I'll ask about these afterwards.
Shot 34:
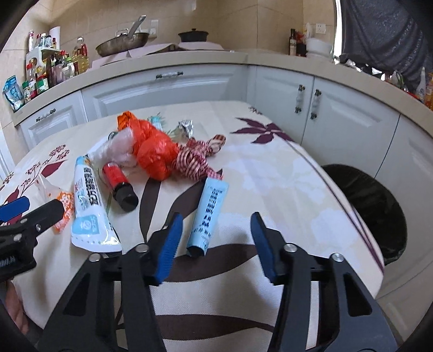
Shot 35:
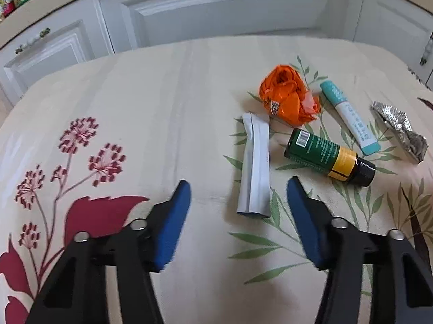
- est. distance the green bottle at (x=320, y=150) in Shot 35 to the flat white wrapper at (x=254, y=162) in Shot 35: 46 mm
